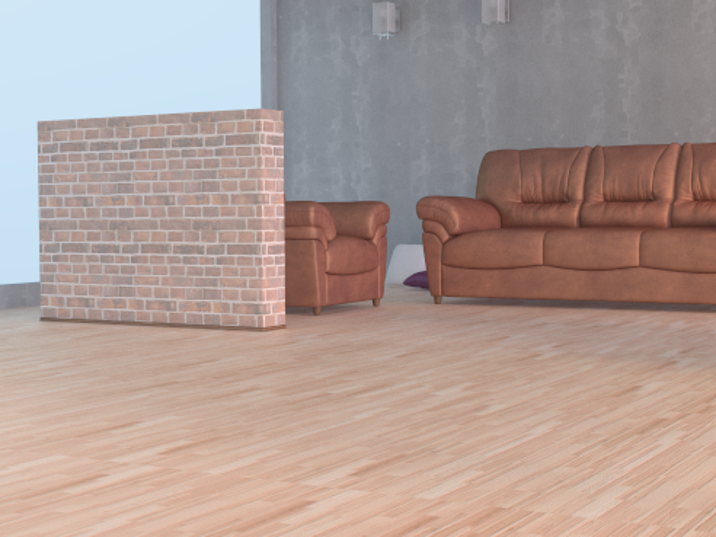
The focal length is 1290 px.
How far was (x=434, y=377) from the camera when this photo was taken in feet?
14.5

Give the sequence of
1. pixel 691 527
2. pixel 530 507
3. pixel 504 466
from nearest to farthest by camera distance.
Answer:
pixel 691 527 → pixel 530 507 → pixel 504 466

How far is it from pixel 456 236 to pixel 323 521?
214 inches

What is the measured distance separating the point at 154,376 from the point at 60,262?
2423mm

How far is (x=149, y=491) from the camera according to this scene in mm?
2643

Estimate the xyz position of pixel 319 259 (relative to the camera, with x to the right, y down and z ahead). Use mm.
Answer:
(-210, -47, 6985)

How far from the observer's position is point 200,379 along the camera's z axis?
14.4 feet

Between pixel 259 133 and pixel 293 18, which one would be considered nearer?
pixel 259 133

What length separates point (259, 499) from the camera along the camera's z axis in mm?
2563

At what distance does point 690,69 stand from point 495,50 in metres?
1.42

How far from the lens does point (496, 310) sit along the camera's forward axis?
7295 mm

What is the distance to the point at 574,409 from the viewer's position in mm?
3703

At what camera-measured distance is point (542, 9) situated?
9.23 metres

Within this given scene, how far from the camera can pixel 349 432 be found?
3.33m

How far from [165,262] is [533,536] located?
4331 mm

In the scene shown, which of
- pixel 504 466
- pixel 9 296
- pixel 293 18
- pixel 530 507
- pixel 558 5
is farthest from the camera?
pixel 293 18

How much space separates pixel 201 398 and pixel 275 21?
6.77 metres

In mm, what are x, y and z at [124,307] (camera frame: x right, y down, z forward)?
(-1189, 200, 6527)

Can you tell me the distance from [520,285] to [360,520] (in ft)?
17.2

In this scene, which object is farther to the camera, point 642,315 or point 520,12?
point 520,12

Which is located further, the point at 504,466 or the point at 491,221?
the point at 491,221

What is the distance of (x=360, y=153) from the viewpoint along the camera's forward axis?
998cm

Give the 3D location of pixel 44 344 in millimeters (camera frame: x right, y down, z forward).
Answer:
(-1371, 331, 5595)
